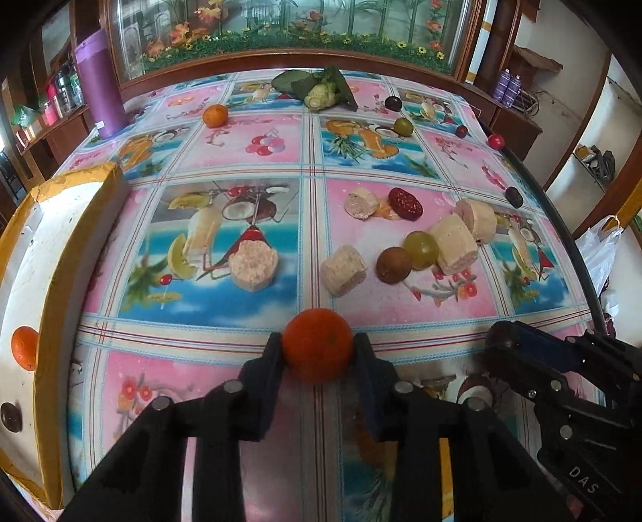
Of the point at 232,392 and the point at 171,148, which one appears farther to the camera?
the point at 171,148

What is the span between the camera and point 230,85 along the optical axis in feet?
1.045

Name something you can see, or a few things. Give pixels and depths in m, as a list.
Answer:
- tabletop (249, 161): 0.205 m
- round orange tangerine (318, 344): 0.102 m

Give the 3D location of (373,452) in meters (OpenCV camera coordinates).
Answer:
(0.028, 0.089, 0.099)

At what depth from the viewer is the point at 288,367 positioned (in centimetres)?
11.0

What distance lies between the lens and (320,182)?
193mm

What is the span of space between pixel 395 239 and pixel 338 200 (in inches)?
2.09

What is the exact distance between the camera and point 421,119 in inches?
12.16

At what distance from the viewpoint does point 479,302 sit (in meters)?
0.148

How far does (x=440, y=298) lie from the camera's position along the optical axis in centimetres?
14.8

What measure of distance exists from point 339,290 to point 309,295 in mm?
19

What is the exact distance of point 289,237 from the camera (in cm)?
16.2

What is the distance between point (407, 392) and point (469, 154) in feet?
1.110

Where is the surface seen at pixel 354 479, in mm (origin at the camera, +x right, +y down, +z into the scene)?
(19, 101, 91)

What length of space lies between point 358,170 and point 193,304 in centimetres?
17.5

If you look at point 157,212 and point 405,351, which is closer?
point 405,351

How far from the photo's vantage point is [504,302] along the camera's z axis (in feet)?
0.490

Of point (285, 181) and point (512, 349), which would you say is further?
point (285, 181)
